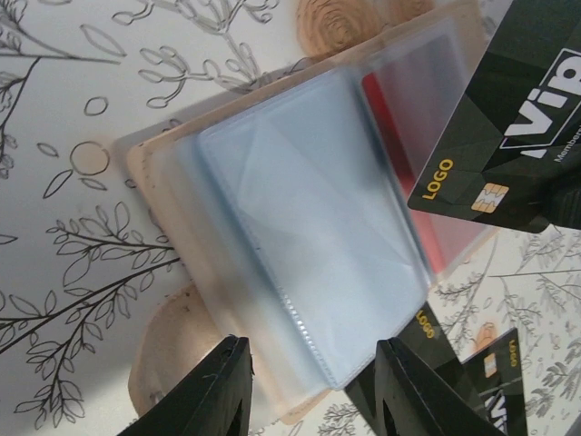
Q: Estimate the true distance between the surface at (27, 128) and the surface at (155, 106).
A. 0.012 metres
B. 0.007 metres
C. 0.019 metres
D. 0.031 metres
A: D
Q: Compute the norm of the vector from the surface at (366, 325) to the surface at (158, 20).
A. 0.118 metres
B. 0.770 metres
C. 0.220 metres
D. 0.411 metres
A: A
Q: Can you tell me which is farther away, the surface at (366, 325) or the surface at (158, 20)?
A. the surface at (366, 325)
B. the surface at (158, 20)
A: A
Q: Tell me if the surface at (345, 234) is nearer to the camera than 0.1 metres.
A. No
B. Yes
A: A
